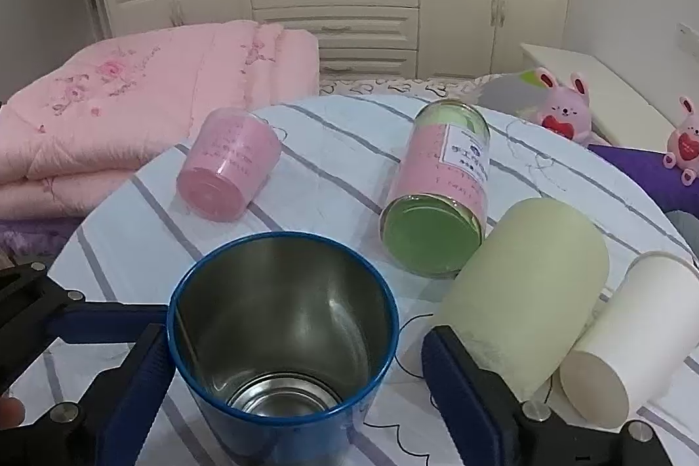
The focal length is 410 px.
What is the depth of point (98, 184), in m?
0.810
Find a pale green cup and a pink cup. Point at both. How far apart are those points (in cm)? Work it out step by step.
Pale green cup: at (527, 296), depth ~ 15.9 cm
Pink cup: at (229, 165), depth ~ 27.8 cm
Gap in the image plane ~ 16.7 cm
Depth gap = 27.8 - 15.9 = 11.9 cm
Total distance = sqrt(gap in the image plane**2 + depth gap**2) = sqrt(16.7**2 + 11.9**2) = 20.5 cm
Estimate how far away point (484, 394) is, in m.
0.082
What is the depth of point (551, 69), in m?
1.164
